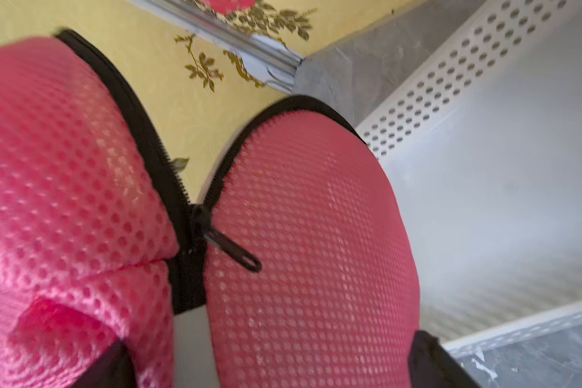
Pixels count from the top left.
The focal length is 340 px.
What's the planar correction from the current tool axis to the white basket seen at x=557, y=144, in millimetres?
258 mm right, 43 mm down

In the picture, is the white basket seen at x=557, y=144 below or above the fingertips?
above

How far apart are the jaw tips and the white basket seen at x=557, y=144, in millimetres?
341 mm

